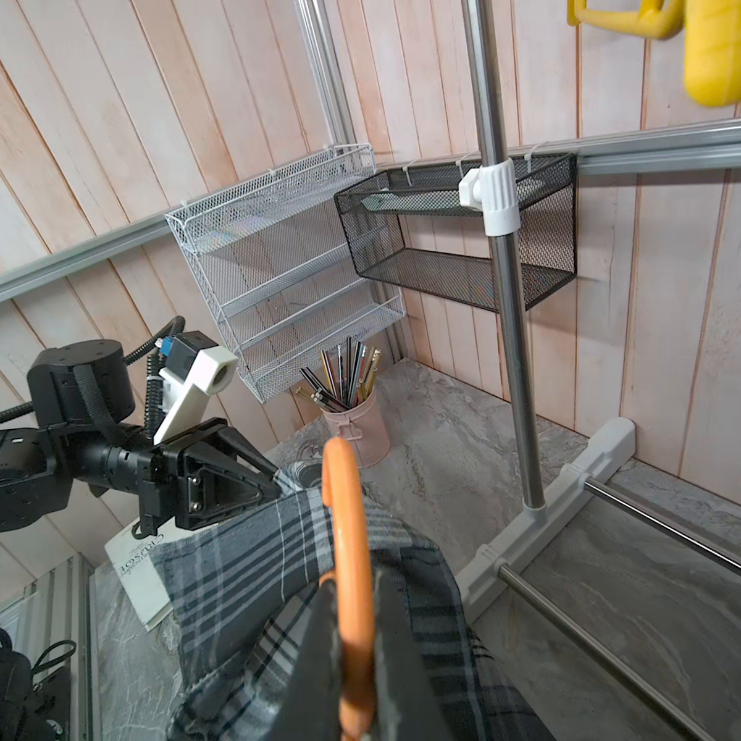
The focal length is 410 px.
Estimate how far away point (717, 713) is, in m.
0.34
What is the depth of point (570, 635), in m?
0.42
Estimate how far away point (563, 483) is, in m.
0.52
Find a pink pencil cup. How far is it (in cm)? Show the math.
Pixel: (358, 423)
Edges: (351, 409), (372, 466)
Size in pixels = √((372 - 351)² + (466 - 409)²) = 61 px
Real size ≈ 10.6 cm
Distance from the camera = focal length × real size / size in pixels = 410 × 10.6 / 61 = 71.2 cm
